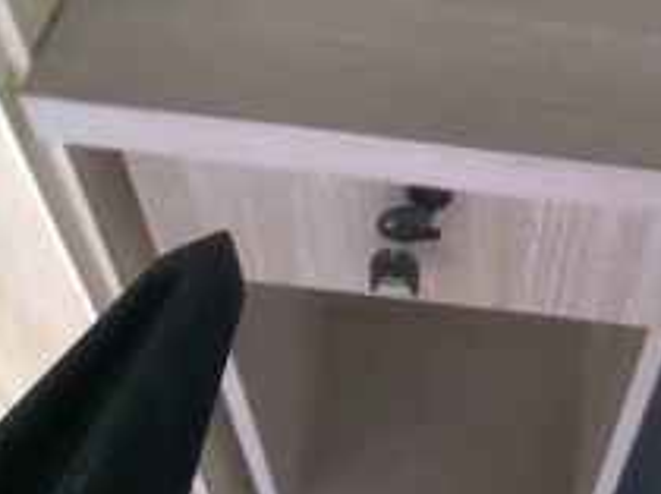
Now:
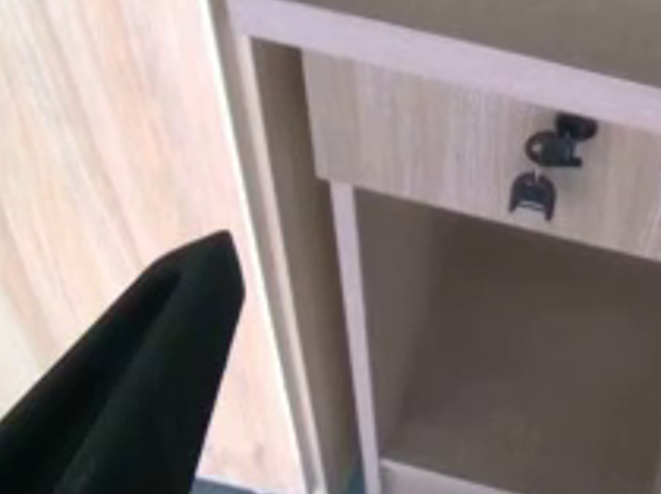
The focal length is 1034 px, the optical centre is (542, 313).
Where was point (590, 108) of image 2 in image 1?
[440, 180]
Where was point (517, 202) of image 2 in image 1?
[378, 279]
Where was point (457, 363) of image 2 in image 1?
[357, 412]
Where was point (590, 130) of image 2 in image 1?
[444, 199]
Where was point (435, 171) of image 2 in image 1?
[290, 254]
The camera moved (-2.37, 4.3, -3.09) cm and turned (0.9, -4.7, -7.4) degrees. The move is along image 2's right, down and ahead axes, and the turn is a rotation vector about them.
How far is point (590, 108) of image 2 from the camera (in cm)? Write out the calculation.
Same point in image 1: (440, 180)
Lens distortion: small
Corrected for the turn = (440, 180) rotated by (-0.9, 4.7, 7.4) degrees = (542, 190)
Disparity in y = 190 − 108 = 82 px
Pixels from centre = 190 − 313 = -123 px
Depth = (focal length × move down − pixels from centre × move ahead) ÷ disparity = (1034 × 4.3 − (-123) × (-3.09)) ÷ 82 = (4446.2 − 380.07) ÷ 82 = 4066.13 ÷ 82 = 49.6 cm
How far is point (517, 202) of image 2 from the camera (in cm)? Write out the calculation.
Same point in image 1: (378, 279)
Lens distortion: small
Corrected for the turn = (378, 279) rotated by (-0.9, 4.7, 7.4) degrees = (468, 280)
Disparity in y = 280 − 202 = 78 px
Pixels from centre = 280 − 313 = -33 px
Depth = (focal length × move down − pixels from centre × move ahead) ÷ disparity = (1034 × 4.3 − (-33) × (-3.09)) ÷ 78 = (4446.2 − 101.97) ÷ 78 = 4344.23 ÷ 78 = 55.7 cm
